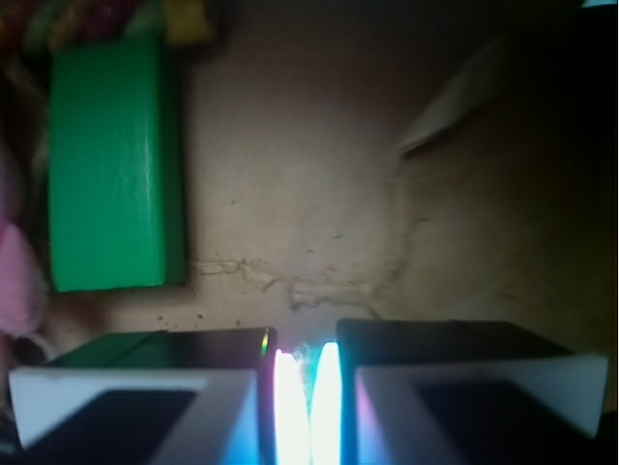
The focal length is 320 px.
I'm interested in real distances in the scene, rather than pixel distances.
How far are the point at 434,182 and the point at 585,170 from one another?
4.2 cm

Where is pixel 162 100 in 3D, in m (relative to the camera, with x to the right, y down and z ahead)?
(-0.034, -0.035, 0.081)

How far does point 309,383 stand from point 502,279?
0.195 ft

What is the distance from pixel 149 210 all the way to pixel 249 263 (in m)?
0.030

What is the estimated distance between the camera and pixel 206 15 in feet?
0.270

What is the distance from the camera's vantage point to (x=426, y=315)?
0.282 ft

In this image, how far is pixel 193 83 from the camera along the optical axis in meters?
0.093

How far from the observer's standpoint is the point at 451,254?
0.084 m

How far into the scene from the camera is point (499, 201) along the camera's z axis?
0.267 feet

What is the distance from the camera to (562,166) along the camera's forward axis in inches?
3.11

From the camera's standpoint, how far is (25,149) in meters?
0.091

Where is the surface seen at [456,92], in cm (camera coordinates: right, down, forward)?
(3.5, -3.1, 6.7)

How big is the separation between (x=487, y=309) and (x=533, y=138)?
47 mm

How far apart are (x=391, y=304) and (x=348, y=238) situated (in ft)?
0.070

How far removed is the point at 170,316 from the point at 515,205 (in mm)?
99

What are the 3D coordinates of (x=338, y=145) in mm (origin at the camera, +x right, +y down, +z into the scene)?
(13, -25, 90)

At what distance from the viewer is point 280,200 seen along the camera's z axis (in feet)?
0.301

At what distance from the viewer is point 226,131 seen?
0.305ft
